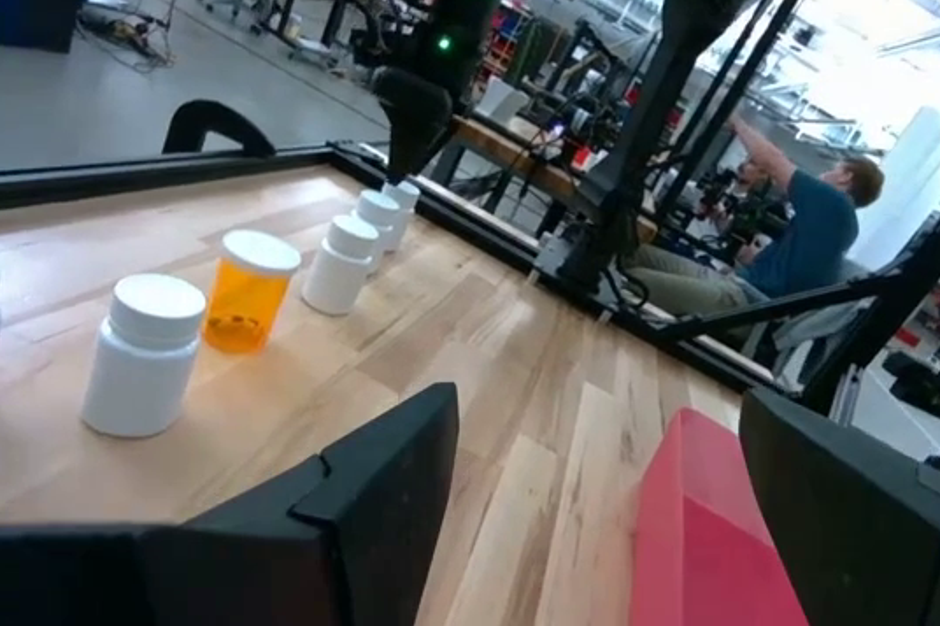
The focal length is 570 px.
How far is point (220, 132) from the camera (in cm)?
58.1
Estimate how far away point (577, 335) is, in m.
0.67
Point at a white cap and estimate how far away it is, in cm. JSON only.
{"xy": [258, 251], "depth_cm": 33.9}
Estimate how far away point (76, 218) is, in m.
0.39
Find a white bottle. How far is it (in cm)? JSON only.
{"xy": [153, 323], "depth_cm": 24.5}
